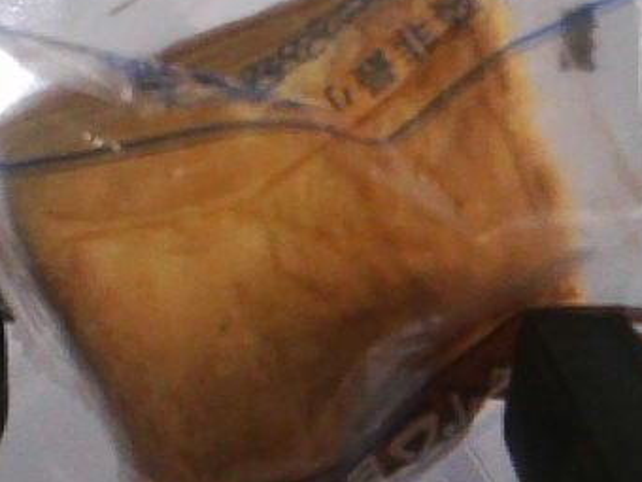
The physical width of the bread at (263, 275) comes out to 0.063 metres.
